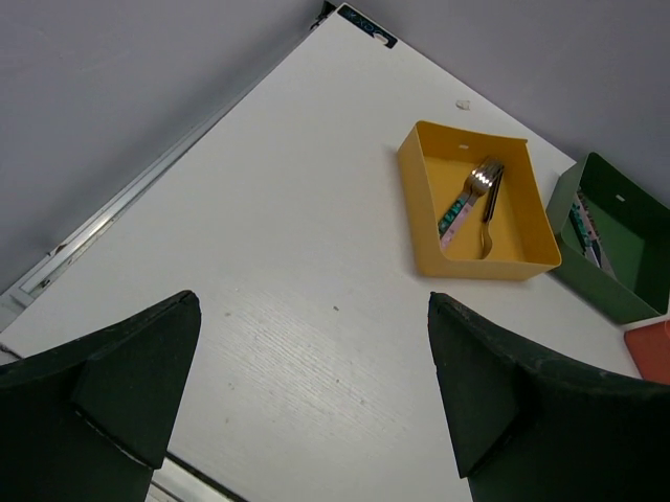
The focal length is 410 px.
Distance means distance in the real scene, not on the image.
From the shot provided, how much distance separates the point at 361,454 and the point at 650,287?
1.659ft

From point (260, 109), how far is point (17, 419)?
0.542m

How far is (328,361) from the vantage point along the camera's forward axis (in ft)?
1.451

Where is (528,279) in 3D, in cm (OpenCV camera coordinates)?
(28.2, 3.5, 57.3)

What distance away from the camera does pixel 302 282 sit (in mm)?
470

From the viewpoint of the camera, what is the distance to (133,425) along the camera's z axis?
0.100 meters

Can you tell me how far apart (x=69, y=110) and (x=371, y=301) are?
357 mm

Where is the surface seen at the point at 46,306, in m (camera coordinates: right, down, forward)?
(-0.266, 0.049, 0.386)

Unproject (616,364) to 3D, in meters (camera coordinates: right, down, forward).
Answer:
(0.398, 0.151, 0.560)

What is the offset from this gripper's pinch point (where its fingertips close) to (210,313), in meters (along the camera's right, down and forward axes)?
(-0.115, 0.044, 0.278)

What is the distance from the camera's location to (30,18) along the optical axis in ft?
0.914

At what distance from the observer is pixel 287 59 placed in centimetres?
60.8

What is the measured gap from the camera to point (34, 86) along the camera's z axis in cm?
31.1

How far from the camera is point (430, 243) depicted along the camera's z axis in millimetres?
494

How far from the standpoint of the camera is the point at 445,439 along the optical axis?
0.445 meters

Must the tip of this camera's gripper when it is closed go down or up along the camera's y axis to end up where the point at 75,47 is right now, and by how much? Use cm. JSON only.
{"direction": "up", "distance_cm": 18.2}

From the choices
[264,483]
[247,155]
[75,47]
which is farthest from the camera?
[247,155]

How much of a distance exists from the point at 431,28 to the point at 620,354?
57.7 centimetres

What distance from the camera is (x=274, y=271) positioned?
1.530ft

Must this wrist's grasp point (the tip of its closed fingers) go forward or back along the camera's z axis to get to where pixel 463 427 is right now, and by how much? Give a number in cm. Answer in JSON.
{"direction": "back", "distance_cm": 3.9}

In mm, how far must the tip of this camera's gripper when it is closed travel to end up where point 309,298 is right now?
318

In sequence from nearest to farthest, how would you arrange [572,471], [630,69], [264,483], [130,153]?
[572,471]
[264,483]
[130,153]
[630,69]

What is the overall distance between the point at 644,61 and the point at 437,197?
355 mm

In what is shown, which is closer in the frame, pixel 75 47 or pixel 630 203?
pixel 75 47

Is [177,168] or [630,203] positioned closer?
[177,168]

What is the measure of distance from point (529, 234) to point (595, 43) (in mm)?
298

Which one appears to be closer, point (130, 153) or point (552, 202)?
point (130, 153)
